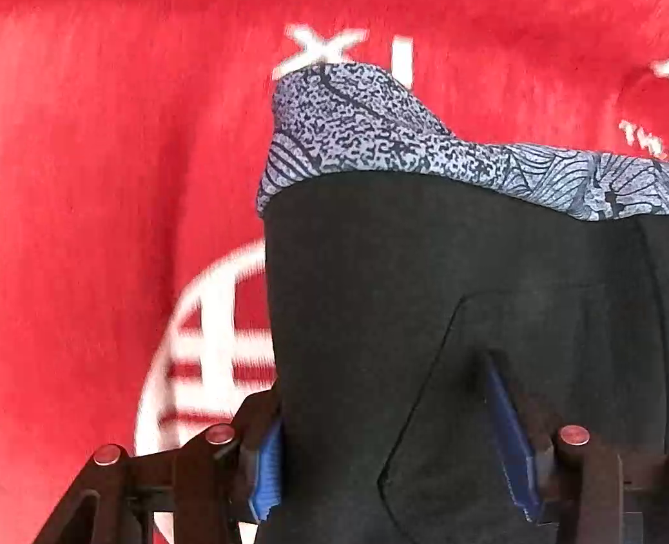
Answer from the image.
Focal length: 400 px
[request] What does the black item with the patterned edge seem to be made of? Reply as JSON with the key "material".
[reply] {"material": "fabric"}
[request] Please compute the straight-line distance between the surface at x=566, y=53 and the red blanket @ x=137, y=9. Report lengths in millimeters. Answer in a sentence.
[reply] I get 377 millimeters.
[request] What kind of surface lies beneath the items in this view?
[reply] They are lying on a red cloth with white markings.
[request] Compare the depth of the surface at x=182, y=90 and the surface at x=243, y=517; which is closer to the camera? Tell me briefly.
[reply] Closer: the surface at x=243, y=517
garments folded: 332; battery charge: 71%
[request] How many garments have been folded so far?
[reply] So far, 332 garments have been folded.
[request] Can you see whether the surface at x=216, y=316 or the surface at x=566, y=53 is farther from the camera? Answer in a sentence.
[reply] The surface at x=566, y=53 is the more distant one.
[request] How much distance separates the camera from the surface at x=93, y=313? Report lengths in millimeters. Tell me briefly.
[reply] Somewhere near 200 millimeters.
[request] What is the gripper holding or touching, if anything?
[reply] Possibly the black fabric item between its jaws
